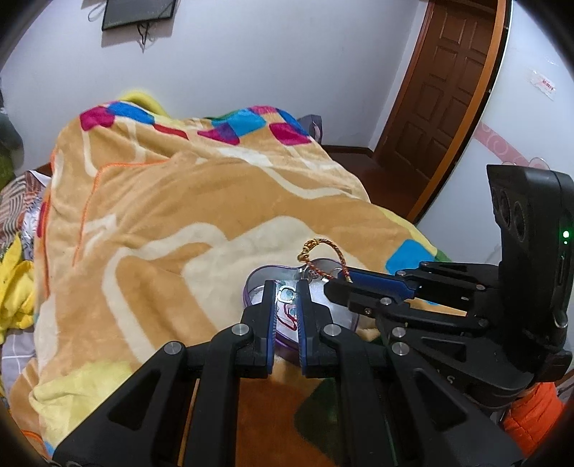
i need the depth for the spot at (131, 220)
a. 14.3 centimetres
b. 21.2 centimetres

b.

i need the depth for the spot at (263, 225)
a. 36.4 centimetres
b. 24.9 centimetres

b.

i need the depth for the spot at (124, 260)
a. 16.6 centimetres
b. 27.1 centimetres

a.

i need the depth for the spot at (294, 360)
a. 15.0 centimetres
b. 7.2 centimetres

a.

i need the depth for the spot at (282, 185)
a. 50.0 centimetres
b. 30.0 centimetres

b.

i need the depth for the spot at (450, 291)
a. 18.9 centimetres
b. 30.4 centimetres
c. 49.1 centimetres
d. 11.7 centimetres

d.

